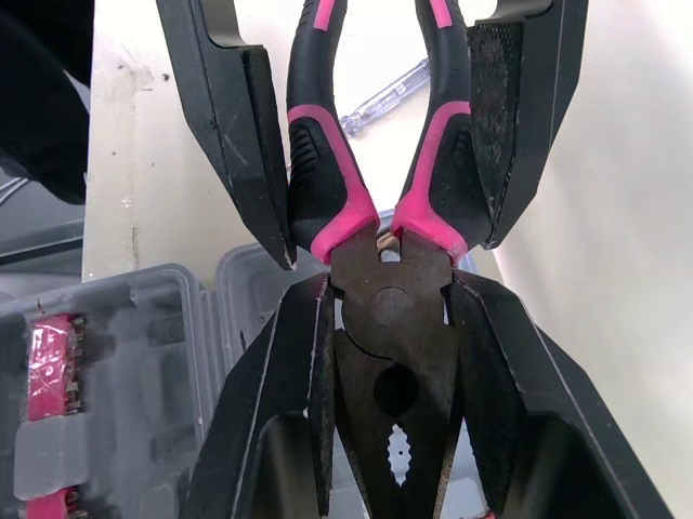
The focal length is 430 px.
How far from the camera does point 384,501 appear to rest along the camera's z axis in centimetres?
7.4

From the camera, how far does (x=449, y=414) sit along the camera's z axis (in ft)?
0.248

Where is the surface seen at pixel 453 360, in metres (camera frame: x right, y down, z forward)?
(0.020, 0.019, 0.078)

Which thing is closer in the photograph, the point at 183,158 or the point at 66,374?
the point at 66,374

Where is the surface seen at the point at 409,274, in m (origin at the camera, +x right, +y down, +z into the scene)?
(0.013, 0.003, 0.087)

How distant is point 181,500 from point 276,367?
0.517 ft

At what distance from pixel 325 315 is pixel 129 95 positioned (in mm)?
260

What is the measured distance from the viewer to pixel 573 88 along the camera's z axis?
7.3 centimetres

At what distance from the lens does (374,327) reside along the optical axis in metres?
0.082

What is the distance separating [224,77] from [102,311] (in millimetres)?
176

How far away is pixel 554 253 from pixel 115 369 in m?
0.224

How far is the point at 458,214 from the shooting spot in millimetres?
89

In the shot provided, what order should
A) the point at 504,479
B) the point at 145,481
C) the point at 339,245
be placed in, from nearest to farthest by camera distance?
1. the point at 504,479
2. the point at 339,245
3. the point at 145,481

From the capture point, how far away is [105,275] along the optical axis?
230mm

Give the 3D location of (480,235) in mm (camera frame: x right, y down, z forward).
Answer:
(28, -5, 89)

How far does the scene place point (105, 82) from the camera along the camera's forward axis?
0.900 feet

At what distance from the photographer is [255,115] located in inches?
2.90

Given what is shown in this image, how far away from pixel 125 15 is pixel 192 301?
0.743 feet

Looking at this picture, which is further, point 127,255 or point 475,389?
point 127,255

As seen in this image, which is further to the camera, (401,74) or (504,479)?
(401,74)

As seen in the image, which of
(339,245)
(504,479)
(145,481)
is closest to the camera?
(504,479)

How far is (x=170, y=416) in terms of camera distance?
0.193 m

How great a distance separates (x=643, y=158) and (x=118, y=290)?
281 millimetres
